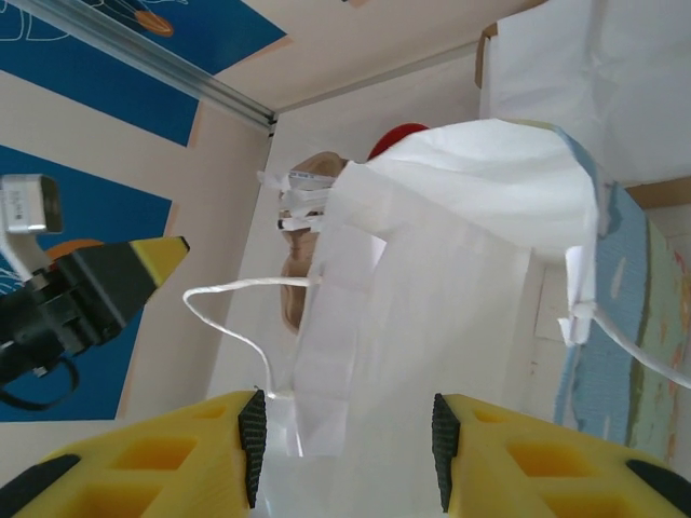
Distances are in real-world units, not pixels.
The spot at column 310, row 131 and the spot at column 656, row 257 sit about 24.4 in from each other.
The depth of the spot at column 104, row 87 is 28.2 in.
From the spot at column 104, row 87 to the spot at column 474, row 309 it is 28.3 in.
